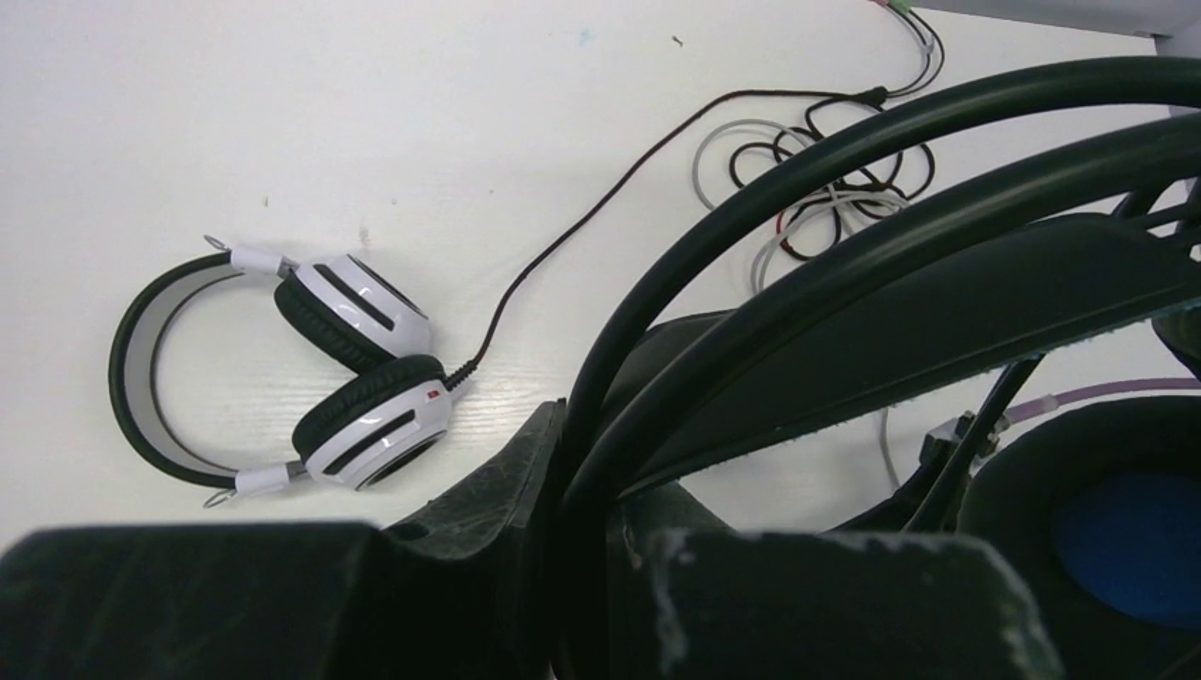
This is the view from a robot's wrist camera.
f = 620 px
1. Could you tell me the width of the white headset at (373,425) in millimetres?
approximately 181 millimeters
2. Checking: how far is the white headset at (373,425) from my camera right now in millimetres?
approximately 350 millimeters
